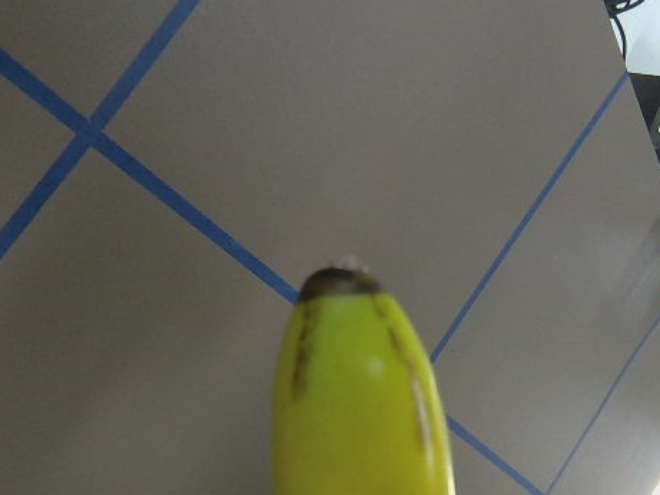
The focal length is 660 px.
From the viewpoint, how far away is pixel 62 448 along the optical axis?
41.3 cm

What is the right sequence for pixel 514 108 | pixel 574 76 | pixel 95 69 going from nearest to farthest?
pixel 95 69 < pixel 514 108 < pixel 574 76

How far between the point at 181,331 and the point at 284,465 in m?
0.31

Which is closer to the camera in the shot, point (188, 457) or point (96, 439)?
point (96, 439)

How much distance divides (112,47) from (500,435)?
0.60 m

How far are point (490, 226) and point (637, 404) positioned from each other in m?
0.54

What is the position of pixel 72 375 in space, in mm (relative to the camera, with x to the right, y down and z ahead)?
(-158, 79, 402)

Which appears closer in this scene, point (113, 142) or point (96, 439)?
point (113, 142)

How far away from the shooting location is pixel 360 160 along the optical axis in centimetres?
49.8

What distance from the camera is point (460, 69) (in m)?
0.54

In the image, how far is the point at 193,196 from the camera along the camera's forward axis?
1.374 ft

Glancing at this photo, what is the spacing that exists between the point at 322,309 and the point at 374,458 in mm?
36

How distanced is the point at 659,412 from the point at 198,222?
923 mm

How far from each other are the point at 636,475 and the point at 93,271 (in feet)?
3.32

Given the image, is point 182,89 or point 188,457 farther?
point 188,457

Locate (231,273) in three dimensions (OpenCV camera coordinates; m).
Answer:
(-0.068, 0.018, 0.455)

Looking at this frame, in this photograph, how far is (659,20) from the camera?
35.34 inches

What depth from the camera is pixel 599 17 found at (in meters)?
0.63

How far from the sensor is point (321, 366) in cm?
14.7

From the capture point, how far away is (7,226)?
0.35 meters

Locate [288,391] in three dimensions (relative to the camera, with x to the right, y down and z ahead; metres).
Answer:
(-0.009, 0.033, 0.150)

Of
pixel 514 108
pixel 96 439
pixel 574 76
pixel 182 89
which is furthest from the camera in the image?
pixel 574 76

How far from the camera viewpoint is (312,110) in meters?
0.46
